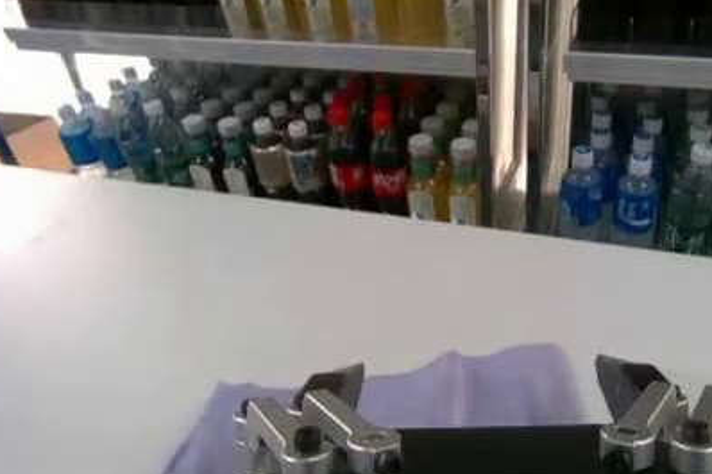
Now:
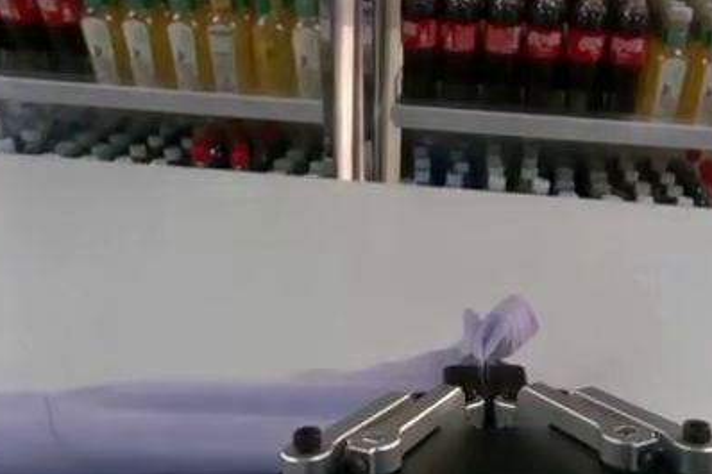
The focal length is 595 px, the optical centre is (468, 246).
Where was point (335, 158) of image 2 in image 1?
[490, 122]
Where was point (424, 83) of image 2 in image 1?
[612, 19]
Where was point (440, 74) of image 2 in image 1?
[634, 7]
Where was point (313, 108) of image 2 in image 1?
[465, 58]
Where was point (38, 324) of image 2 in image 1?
out of view
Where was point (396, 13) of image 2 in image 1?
out of view
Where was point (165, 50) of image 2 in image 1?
out of view
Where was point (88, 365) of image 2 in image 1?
out of view
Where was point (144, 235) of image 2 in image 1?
[157, 362]
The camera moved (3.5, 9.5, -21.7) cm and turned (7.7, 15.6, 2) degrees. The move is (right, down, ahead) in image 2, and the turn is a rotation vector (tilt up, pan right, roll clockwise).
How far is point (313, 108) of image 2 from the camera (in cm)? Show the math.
Match in image 1: (465, 58)
Lens distortion: small
Corrected for the turn = (465, 58) rotated by (-7.7, -15.6, -2) degrees = (296, 141)
Parallax in y = 141 − 108 = 33 px
Pixels from centre = 141 − 246 = -105 px
Depth = (focal length × move down − pixels from centre × move ahead) / parallax = (595 × 9.5 − (-105) × (-21.7)) / 33 = (5652.5 − 2278.5) / 33 = 3374 / 33 = 102.2 cm
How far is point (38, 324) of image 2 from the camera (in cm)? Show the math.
Match in image 1: out of view, so can't triangulate
Depth by eye ≈ 32.4 cm
